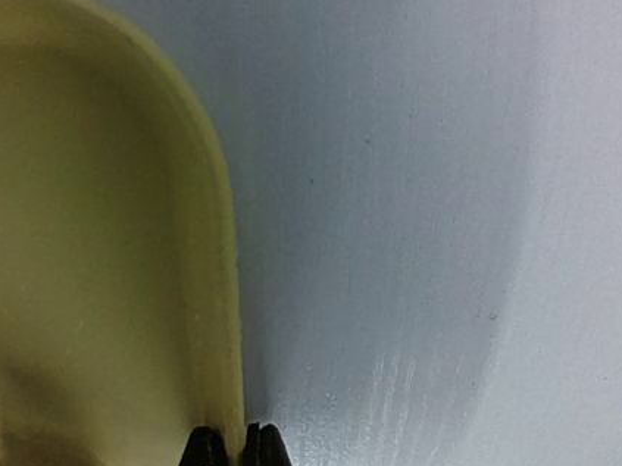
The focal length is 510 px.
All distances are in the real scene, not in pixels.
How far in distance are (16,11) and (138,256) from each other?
4.6 centimetres

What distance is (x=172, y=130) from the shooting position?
0.248ft

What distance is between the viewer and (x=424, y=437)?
0.11m

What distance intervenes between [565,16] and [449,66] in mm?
26

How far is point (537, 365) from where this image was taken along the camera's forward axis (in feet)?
0.34

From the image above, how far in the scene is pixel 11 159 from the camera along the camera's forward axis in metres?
0.07

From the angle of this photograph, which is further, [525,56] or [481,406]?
[481,406]

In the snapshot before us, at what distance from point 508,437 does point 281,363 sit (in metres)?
0.06

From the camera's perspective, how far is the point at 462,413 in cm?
10.6

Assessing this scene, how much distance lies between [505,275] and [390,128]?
38mm

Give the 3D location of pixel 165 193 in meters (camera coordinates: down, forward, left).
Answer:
(-0.006, 0.079, 0.023)

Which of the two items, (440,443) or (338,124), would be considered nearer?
(338,124)

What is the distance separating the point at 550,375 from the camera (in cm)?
10.6

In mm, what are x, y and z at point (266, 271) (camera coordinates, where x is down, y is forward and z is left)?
(7, 87, 8)

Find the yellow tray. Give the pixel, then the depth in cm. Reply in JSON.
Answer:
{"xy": [213, 203], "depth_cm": 8.1}

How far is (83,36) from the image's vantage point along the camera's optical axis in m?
0.07

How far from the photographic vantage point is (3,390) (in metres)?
0.09
